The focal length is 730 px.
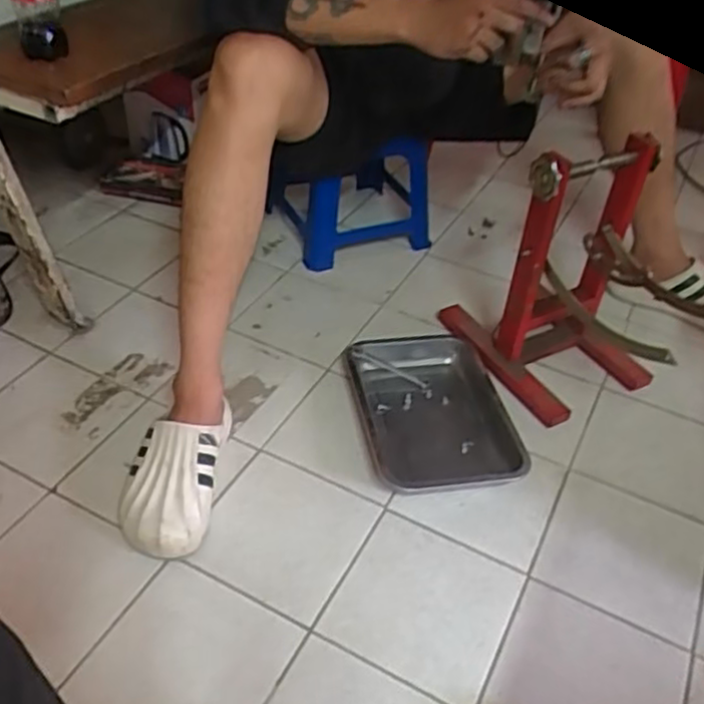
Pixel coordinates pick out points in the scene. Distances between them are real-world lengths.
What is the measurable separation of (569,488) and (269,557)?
40.8cm

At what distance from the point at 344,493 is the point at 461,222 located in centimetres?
66.3

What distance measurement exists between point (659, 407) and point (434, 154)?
65.9cm

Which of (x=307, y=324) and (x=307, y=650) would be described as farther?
(x=307, y=324)

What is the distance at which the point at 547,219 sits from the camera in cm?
93.3

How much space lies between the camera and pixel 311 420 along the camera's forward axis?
1055mm

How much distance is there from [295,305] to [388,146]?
0.995ft

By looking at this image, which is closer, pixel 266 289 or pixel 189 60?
pixel 189 60

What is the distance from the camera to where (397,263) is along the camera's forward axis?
132.6cm

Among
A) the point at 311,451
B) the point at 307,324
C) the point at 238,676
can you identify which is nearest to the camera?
the point at 238,676

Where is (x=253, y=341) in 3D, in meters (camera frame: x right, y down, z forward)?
(-0.159, -0.017, 1.175)

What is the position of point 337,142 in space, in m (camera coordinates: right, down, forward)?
(-0.022, -0.311, 1.081)

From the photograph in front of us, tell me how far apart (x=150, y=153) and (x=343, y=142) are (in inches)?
22.10

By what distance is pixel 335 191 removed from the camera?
1.253 m

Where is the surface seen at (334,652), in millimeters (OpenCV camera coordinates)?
(-20, 334, 810)

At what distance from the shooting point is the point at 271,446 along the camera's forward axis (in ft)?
3.349

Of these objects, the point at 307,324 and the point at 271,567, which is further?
the point at 307,324

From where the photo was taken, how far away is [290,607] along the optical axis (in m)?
0.846

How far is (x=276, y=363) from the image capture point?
3.723 ft

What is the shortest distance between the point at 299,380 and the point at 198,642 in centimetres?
41.9

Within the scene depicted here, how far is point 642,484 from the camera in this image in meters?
0.983

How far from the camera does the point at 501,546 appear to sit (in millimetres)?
907

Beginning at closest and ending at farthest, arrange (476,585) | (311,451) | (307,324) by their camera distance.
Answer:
(476,585) → (311,451) → (307,324)
